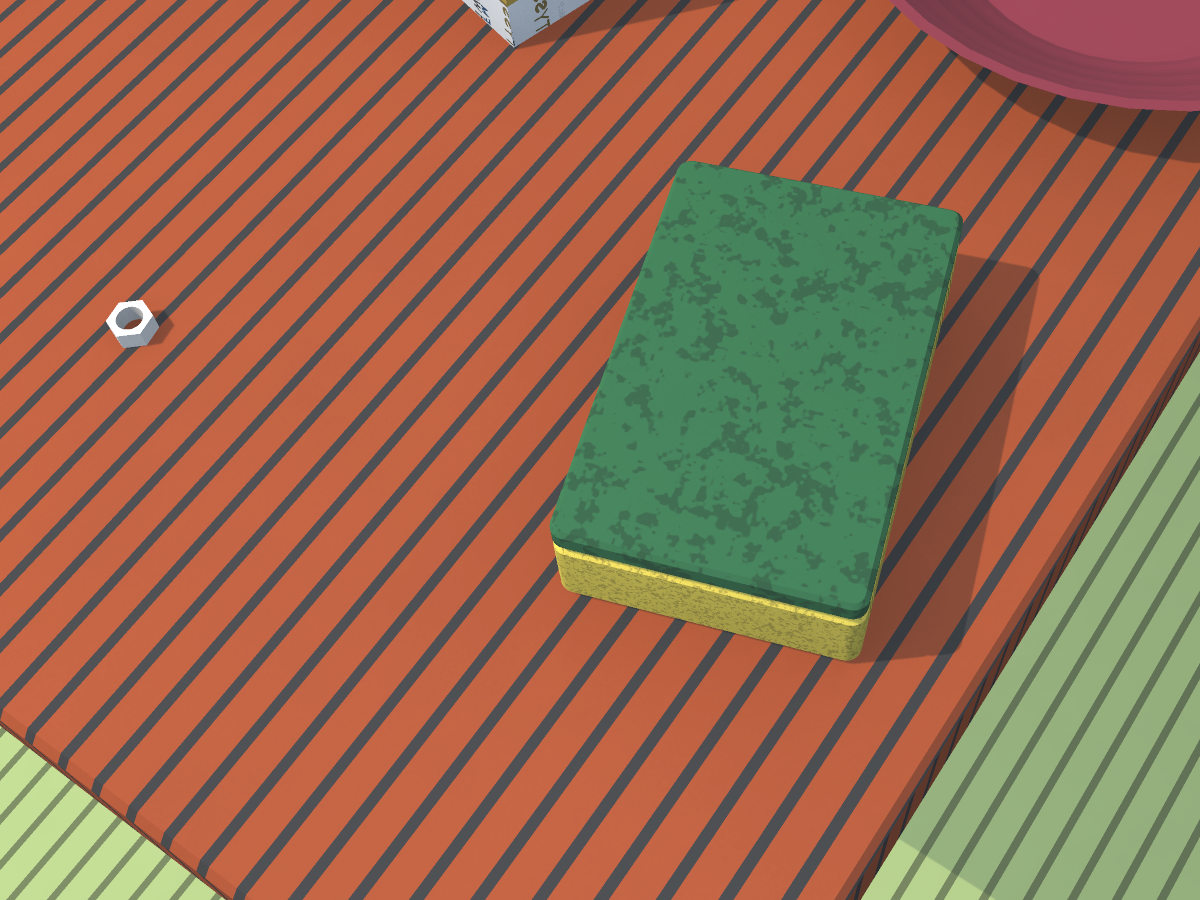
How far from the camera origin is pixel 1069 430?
1.127 ft

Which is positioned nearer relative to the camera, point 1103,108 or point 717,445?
point 717,445

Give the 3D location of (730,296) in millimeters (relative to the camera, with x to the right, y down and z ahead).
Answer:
(27, -32, 334)

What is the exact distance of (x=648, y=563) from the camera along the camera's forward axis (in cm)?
30.7

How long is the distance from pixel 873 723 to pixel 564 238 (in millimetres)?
138

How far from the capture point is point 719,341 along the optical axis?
1.079 feet

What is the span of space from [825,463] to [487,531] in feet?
0.248

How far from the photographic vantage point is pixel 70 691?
330 millimetres

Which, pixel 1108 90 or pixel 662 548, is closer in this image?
pixel 662 548

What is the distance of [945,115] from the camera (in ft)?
1.280

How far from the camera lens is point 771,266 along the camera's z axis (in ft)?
1.108

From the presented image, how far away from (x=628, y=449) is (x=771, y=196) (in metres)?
0.070

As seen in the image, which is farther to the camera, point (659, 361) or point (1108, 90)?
point (1108, 90)

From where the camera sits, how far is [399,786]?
0.314 m

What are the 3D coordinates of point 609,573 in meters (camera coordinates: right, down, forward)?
(0.002, 0.025, 0.317)

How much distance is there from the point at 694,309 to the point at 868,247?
0.131 feet

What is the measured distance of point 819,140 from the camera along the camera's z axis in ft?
1.276

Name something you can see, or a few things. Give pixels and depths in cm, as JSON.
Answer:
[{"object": "nut", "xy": [129, 315], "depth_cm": 37.5}]
